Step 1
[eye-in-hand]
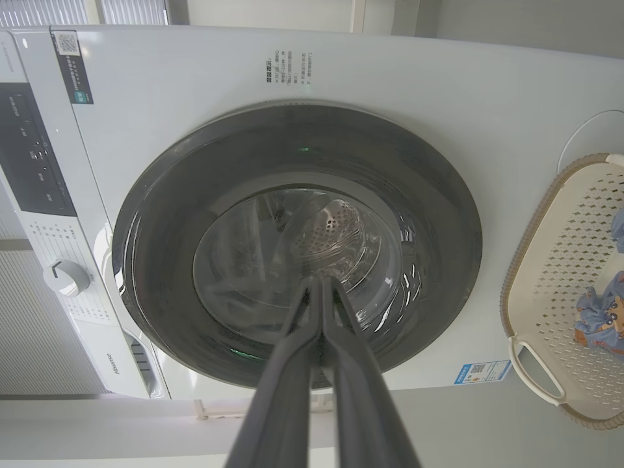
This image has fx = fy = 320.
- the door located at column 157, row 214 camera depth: 35 cm.
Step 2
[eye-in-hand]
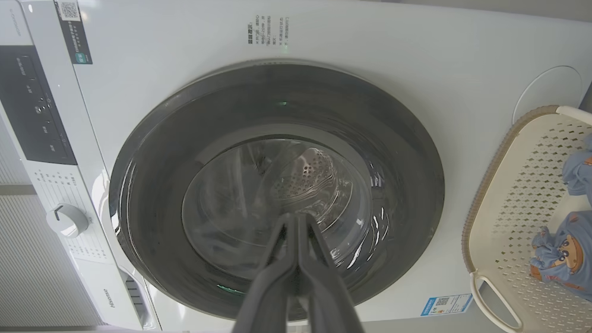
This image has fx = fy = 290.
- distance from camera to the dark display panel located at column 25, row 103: 36 cm.
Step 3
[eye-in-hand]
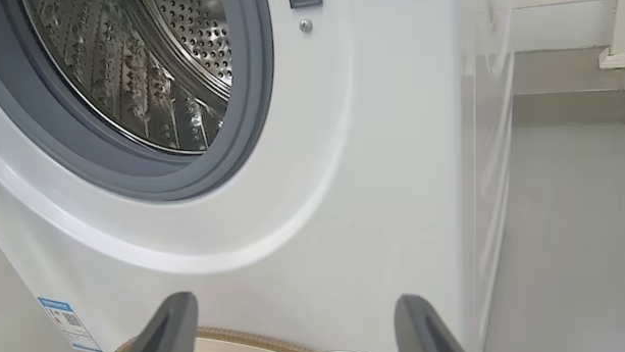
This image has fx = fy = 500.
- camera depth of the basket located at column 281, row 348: 51 cm.
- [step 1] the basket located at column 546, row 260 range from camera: 47 cm.
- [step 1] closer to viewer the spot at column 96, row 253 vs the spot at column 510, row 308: The spot at column 96, row 253.
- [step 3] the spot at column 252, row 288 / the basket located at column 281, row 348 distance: 8 cm.
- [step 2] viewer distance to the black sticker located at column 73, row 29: 32 cm.
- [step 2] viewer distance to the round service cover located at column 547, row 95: 42 cm.
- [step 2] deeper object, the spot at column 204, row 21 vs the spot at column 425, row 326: The spot at column 425, row 326.
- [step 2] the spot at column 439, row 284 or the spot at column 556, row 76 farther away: The spot at column 439, row 284.
